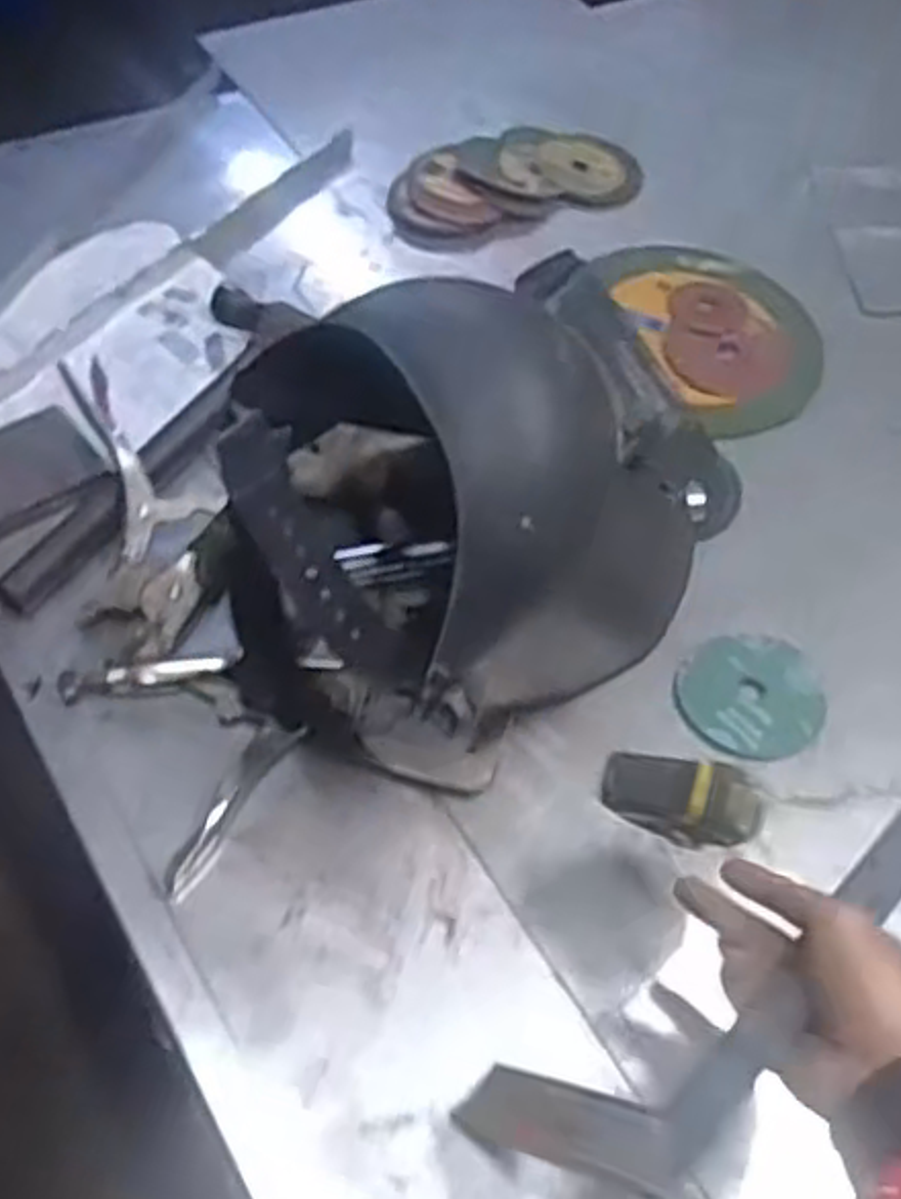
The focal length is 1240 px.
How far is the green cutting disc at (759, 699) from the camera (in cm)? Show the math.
Endpoints: (673, 699), (826, 699)
Physical span ≈ 9.7 cm
Span in pixels = 826 - 673 = 153 px
Distance = focal length * physical span / span in pixels = 1240 * 9.7 / 153 = 78.6 cm
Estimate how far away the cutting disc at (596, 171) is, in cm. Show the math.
Endpoints: (540, 171), (642, 171)
Physical span ≈ 8.6 cm
Span in pixels = 642 - 540 = 102 px
Distance = focal length * physical span / span in pixels = 1240 * 8.6 / 102 = 104.5 cm
